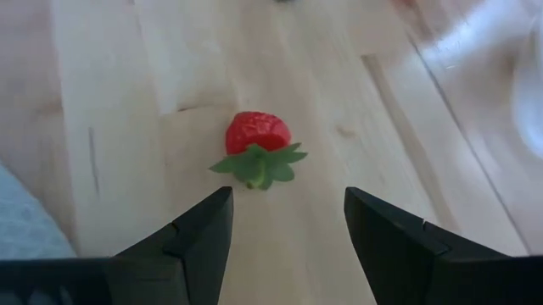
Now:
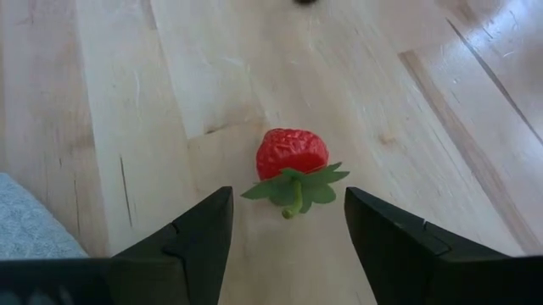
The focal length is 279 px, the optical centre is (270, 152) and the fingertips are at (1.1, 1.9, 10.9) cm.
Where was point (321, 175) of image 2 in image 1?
[282, 154]
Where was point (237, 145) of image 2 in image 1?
[208, 123]
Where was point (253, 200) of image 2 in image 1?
[219, 173]
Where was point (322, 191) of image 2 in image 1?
[282, 169]
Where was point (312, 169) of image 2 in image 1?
[274, 148]
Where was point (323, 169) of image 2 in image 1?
[284, 148]
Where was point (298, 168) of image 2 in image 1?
[262, 145]
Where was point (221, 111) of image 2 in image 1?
[193, 92]
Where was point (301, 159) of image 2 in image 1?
[265, 139]
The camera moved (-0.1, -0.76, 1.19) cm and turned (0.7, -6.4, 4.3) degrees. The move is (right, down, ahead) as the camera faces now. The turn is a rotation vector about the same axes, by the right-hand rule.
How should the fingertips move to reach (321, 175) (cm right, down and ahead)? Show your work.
Match in image 1: (282, 154)
Lens distortion: small
Without the rotation = (282, 154) rotated by (-0.7, 6.4, -4.3) degrees = (314, 155)
Parallax in y = 155 - 175 = -20 px
Pixels from centre = 155 - 152 = 3 px
Depth = (focal length · move down - pixels from centre · move ahead) / parallax = (279 · (-0.76) - 3 · 1.19) / (-20) = (-212.04 - 3.57) / (-20) = -215.61 / (-20) = 10.8 cm
Right of the camera = (x - centre x) · depth / focal length = (321 - 270) · 10.8 / 279 = 2.0 cm
Down from the camera = (y - centre y) · depth / focal length = (175 - 152) · 10.8 / 279 = 0.9 cm
From the fingertips = (right, down, depth) - fingertips = (2.0, 0.9, 10.8) - (1.1, 1.9, 10.9) = (0.9, -1.0, -0.1) cm
Between the fingers? yes
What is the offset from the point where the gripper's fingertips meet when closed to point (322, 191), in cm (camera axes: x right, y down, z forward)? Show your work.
Match in image 1: (282, 169)
Lens distortion: small
Without the rotation = (282, 169) rotated by (-0.7, 6.4, -4.3) degrees = (315, 170)
Parallax in y = 170 - 191 = -21 px
Pixels from centre = 170 - 152 = 18 px
Depth = (focal length · move down - pixels from centre · move ahead) / parallax = (279 · (-0.76) - 18 · 1.19) / (-21) = (-212.04 - 21.42) / (-21) = -233.46 / (-21) = 11.1 cm
Right of the camera = (x - centre x) · depth / focal length = (322 - 270) · 11.1 / 279 = 2.1 cm
Down from the camera = (y - centre y) · depth / focal length = (191 - 152) · 11.1 / 279 = 1.6 cm
From the fingertips = (right, down, depth) - fingertips = (2.1, 1.6, 11.1) - (1.1, 1.9, 10.9) = (1.0, -0.3, 0.2) cm
Between the fingers? yes
